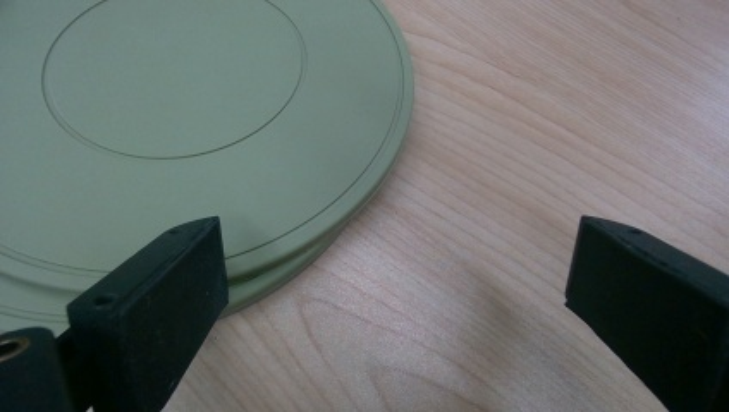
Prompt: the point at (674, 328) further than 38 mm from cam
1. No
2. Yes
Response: 2.

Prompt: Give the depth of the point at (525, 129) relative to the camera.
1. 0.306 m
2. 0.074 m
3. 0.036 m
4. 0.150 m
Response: 4.

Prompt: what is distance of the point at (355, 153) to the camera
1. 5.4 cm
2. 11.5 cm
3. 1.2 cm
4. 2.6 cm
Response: 2.

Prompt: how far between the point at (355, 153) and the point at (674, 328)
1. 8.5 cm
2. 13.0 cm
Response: 1.

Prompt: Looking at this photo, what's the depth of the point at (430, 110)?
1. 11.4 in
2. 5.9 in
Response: 2.

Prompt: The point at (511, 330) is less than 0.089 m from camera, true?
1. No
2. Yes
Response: 1.

